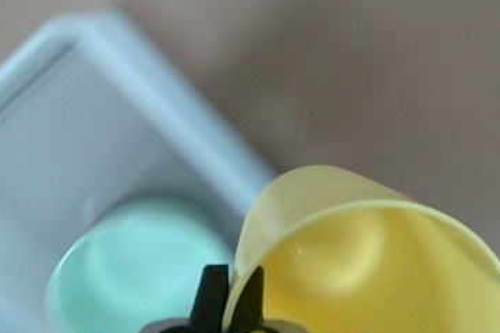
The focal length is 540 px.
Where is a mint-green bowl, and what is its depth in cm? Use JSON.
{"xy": [130, 269], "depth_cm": 36.5}
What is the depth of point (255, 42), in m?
0.353
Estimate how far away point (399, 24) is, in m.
0.356
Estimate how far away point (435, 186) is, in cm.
39.8
